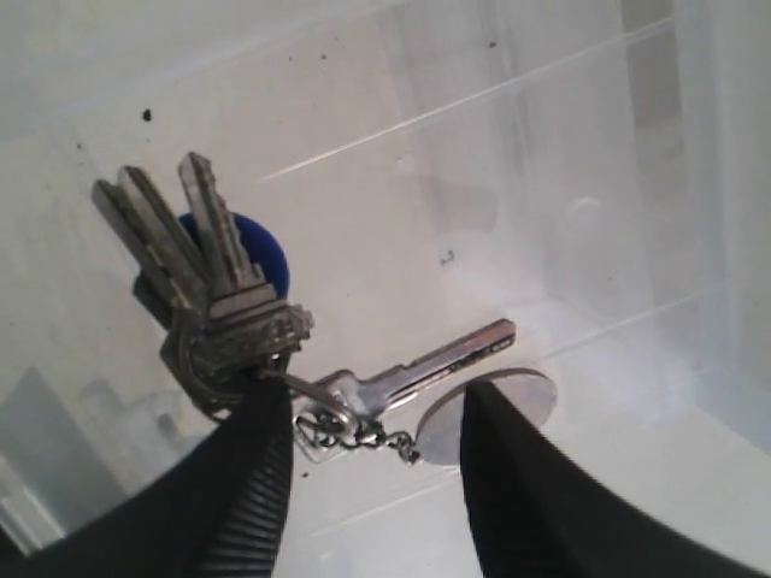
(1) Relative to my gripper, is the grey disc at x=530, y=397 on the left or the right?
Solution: Going by the photo, right.
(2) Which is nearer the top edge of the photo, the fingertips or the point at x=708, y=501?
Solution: The fingertips are nearer the top of the photo than the point at x=708, y=501.
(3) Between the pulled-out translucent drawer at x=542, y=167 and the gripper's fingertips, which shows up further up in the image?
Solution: In the image, the pulled-out translucent drawer at x=542, y=167 appears further up.
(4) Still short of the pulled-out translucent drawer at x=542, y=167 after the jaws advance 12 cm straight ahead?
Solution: yes
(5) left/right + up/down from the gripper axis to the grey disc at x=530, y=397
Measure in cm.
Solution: The gripper should go 8.8 cm to the right and 12.3 cm down.
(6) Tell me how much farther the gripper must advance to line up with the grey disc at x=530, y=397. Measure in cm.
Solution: 19.5 cm in the pointing direction.
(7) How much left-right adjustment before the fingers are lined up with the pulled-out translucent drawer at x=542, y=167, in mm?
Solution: About 84 mm to the right.
